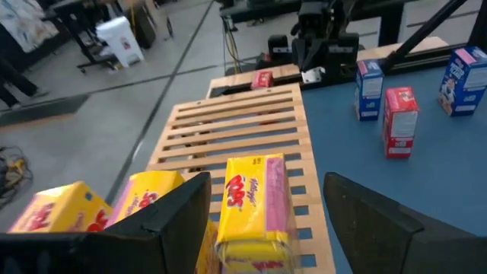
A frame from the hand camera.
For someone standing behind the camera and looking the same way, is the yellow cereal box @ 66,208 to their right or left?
left
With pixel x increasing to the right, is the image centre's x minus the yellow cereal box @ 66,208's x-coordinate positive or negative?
positive
